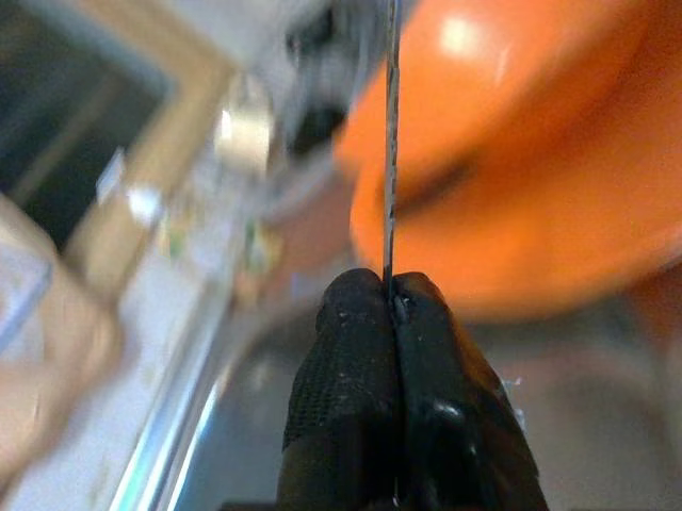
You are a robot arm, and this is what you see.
(1) Is the point at [158, 359] further back in the scene than the point at [514, 246]?
Solution: Yes
(2) How far is the point at [333, 290] from where the picture was taken?
Solution: 3.3 inches
(3) Let me know the depth of the point at [119, 353].
Solution: 17.9 inches
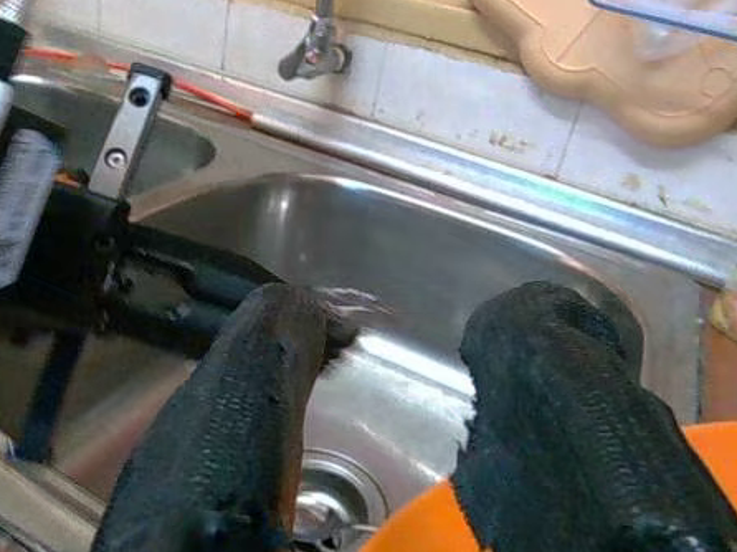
(4) Is the point at [585, 329] further back in the scene than the point at [328, 210]?
Solution: No
(5) How far is the point at [541, 215] from where the picture was taken?
Solution: 22.2 inches
(6) Let me know the depth of the point at [514, 214].
Solution: 22.5 inches
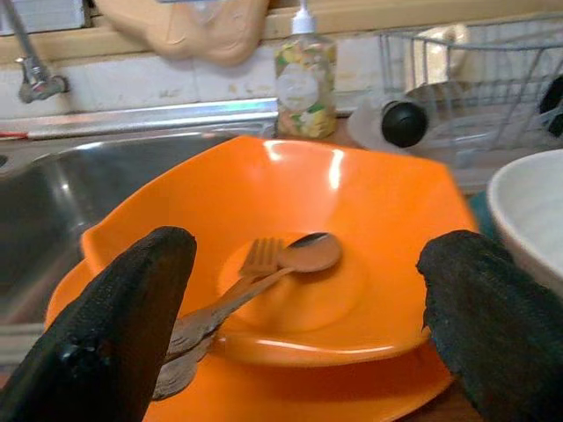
(7) Is the point at [554, 139] further back in the scene than the point at [149, 148]?
Solution: No
(8) How far is the point at [127, 109] from where the picture was taken?
Solution: 24.2 inches
(9) Let me know the depth of the point at [188, 262].
Solution: 3.9 inches
